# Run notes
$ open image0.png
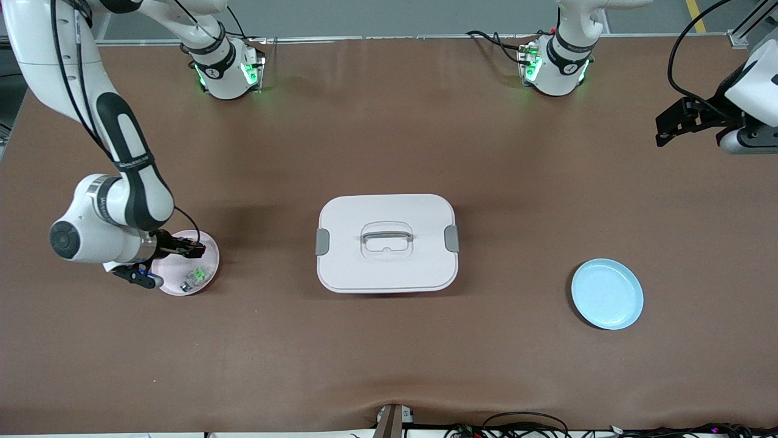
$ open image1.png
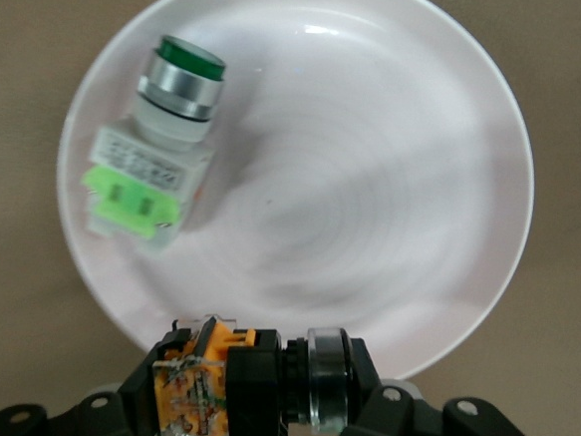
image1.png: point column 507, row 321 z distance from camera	0.19 meters
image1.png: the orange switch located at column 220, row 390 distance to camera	0.12 meters
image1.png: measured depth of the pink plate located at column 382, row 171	0.16 meters
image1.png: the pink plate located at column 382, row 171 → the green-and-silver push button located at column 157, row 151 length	0.09 meters
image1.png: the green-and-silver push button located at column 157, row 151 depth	0.13 meters
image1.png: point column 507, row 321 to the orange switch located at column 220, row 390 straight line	0.14 meters
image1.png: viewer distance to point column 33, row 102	0.16 meters
